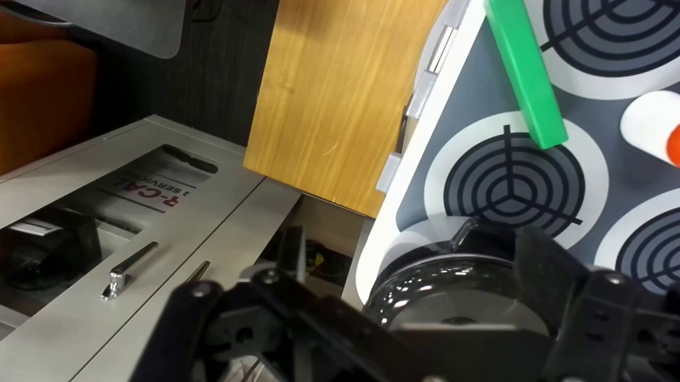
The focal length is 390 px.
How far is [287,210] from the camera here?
1.000 meters

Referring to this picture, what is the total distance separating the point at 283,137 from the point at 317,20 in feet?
0.805

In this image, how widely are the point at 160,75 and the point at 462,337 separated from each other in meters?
1.273

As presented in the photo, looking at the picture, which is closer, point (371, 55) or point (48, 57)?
point (371, 55)

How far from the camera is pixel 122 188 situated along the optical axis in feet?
3.516

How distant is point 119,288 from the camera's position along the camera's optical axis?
63.8 cm

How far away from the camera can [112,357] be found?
1.800 ft

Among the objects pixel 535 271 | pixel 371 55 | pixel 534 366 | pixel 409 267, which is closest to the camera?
pixel 534 366

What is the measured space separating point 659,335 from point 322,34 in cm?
73.1

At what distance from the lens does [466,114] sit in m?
0.253

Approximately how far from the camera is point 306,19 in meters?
0.738

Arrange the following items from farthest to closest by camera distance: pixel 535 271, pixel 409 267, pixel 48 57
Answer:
pixel 48 57
pixel 409 267
pixel 535 271

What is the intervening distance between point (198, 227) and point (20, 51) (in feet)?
1.841

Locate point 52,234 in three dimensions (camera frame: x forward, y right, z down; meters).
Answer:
(0.736, -0.542, 0.078)

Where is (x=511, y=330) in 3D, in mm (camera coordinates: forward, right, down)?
(96, 42, 34)

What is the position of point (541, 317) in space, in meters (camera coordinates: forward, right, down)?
(0.225, 0.116, 0.072)

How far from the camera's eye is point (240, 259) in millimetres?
790

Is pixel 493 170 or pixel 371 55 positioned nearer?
pixel 493 170

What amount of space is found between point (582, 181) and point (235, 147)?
1.133 metres

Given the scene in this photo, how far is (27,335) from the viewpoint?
21.29 inches

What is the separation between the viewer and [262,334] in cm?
11.6

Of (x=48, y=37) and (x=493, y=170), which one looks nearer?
(x=493, y=170)

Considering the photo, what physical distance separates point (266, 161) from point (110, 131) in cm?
67.9
